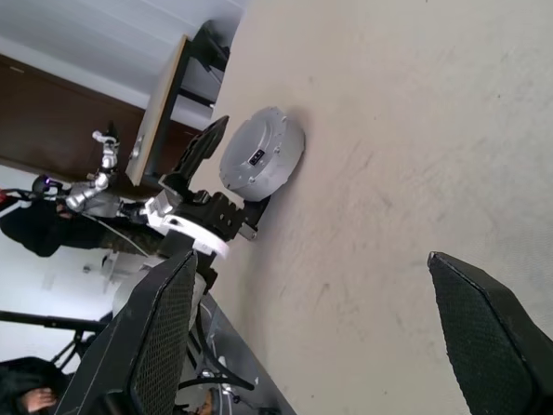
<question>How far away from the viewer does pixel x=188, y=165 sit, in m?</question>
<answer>It's roughly 0.324 metres from the lens.</answer>
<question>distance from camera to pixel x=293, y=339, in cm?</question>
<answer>It's 26.9 centimetres away.</answer>
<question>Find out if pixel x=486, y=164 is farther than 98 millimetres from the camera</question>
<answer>yes</answer>
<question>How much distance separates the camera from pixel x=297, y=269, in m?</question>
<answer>Estimated at 0.287 metres.</answer>
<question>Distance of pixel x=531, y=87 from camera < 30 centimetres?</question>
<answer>yes</answer>
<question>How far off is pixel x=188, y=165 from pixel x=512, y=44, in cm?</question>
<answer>Around 24.6 centimetres.</answer>
